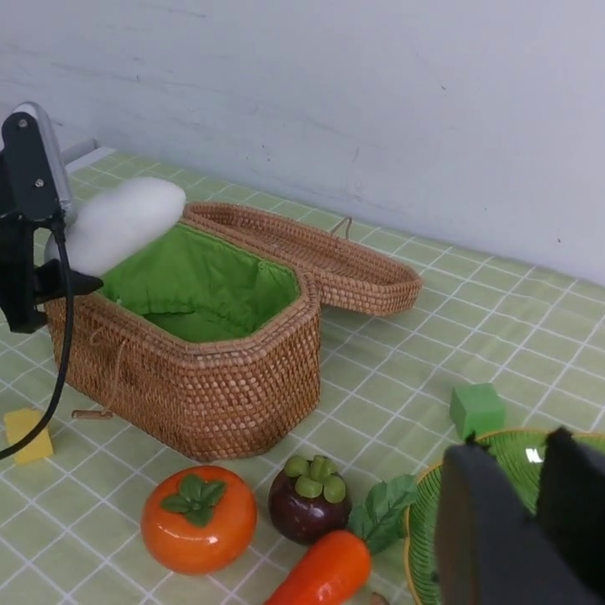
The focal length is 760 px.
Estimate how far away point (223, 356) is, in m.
0.600
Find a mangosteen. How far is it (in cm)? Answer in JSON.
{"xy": [310, 505], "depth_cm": 57.1}
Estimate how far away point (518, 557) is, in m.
0.081
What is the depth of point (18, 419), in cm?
69.1
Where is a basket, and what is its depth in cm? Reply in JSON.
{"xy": [370, 284], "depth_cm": 72.3}
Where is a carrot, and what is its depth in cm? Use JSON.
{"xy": [324, 581], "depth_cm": 53.0}
